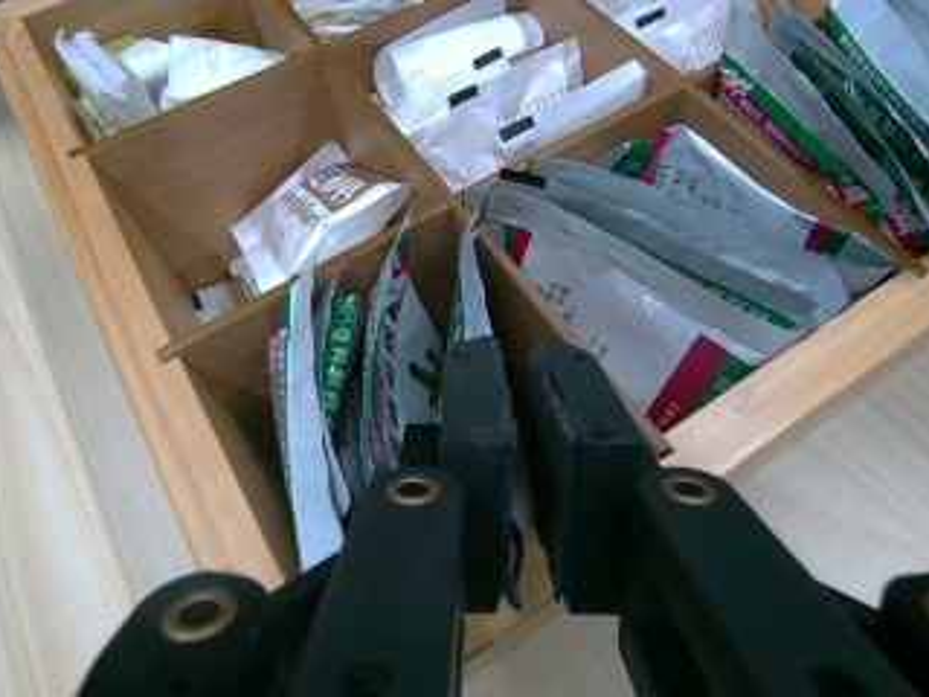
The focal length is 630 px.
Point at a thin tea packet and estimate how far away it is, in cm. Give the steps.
Pixel: (767, 94)
Opposite edges: (776, 144), (824, 102)
Span in the image = √((824 - 776)² + (144 - 102)²) = 64 px
True span ≈ 1.4 cm
Depth = focal length × true span / span in the image = 630 × 1.4 / 64 = 13.8 cm
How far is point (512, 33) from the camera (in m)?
0.193
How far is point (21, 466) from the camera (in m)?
0.198
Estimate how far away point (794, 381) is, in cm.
11.9
